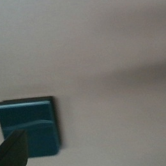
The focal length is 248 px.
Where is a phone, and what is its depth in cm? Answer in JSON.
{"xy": [30, 124], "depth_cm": 32.5}
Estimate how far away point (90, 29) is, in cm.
30.6
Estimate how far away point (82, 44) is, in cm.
31.1
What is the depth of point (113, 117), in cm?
33.7
